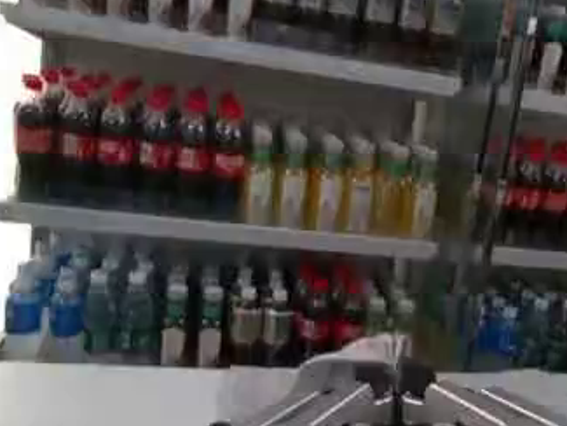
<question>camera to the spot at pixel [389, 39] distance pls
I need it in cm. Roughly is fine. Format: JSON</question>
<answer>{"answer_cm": 121}</answer>
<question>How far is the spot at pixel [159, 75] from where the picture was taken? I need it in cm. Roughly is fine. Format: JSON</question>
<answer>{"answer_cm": 146}</answer>
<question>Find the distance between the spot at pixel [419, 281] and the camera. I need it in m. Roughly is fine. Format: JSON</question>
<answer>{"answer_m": 1.33}</answer>
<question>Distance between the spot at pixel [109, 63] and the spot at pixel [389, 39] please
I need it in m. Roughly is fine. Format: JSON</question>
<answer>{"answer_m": 0.68}</answer>
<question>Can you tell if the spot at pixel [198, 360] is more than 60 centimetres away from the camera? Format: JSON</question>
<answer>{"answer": true}</answer>
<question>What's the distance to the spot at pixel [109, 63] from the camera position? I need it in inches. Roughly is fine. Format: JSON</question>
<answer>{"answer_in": 57}</answer>
